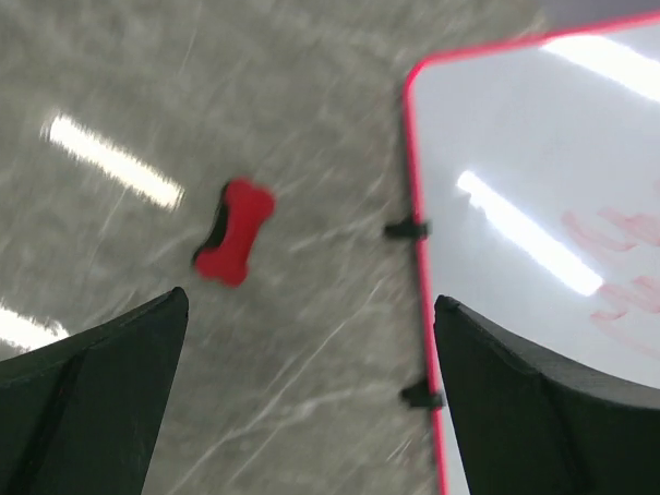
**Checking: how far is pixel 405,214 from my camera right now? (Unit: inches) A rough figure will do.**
about 15 in

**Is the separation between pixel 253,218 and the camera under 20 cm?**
nope

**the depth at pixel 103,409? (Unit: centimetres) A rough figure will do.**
about 9 cm

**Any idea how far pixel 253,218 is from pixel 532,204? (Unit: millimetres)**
about 213 mm

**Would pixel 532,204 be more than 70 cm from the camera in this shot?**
nope

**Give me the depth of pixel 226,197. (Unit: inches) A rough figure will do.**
about 12 in

